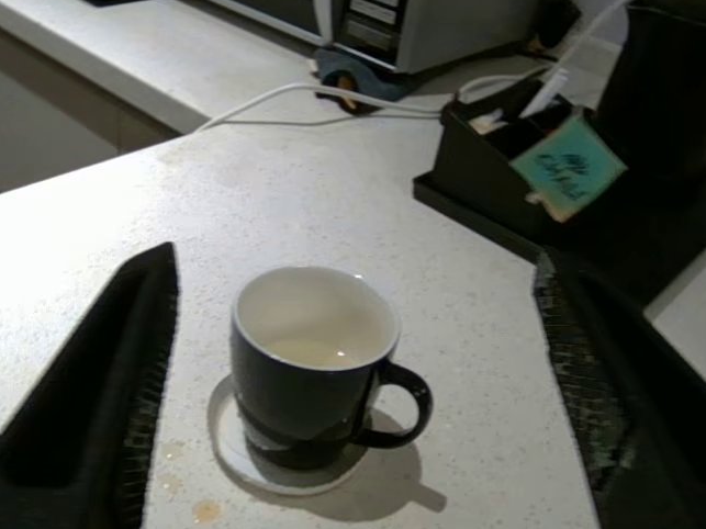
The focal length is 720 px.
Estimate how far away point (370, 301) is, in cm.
40.8
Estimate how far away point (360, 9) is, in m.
0.807
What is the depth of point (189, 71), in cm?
85.7
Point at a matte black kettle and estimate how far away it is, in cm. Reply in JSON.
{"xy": [699, 33], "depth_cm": 60.7}
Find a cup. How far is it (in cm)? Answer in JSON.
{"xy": [314, 326], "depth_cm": 41.6}
